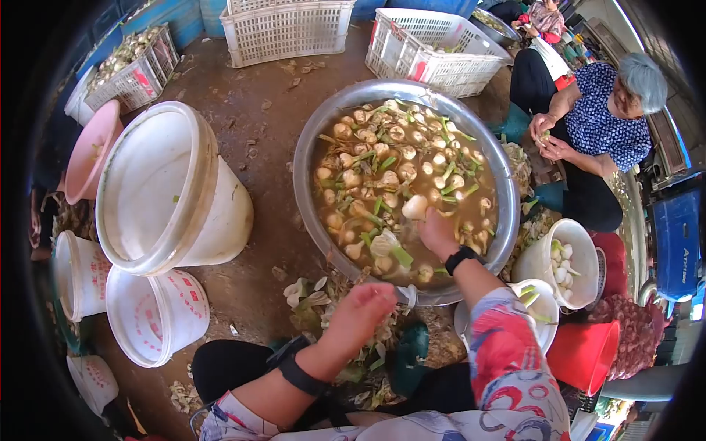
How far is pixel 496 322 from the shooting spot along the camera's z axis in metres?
0.281

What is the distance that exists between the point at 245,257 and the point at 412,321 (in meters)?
0.524

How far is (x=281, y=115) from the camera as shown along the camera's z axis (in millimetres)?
675

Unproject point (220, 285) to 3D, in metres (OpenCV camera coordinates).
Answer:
(-0.442, 0.181, 0.538)

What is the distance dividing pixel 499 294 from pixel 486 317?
4.3cm

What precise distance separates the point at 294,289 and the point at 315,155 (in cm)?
35.9

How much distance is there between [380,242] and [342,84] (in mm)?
642

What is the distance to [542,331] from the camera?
0.483 m

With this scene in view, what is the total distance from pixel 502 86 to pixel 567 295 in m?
1.303

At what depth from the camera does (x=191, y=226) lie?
24.9 centimetres

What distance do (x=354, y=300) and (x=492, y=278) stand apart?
271 millimetres

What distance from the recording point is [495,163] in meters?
0.699

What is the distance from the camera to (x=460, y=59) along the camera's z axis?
0.578m

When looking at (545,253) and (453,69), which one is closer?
(545,253)

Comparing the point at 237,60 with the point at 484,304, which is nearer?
the point at 484,304

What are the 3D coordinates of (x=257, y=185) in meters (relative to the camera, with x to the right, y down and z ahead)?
(-0.344, -0.112, 0.614)

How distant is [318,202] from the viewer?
52.6cm

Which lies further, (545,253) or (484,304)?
(545,253)

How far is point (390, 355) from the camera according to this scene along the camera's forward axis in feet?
1.948

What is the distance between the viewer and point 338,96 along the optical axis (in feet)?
1.806

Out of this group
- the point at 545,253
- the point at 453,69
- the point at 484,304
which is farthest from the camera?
the point at 453,69

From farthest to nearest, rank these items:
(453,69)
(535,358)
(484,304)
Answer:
(453,69) → (484,304) → (535,358)

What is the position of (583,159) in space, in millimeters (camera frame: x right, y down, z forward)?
(794, -240, 540)
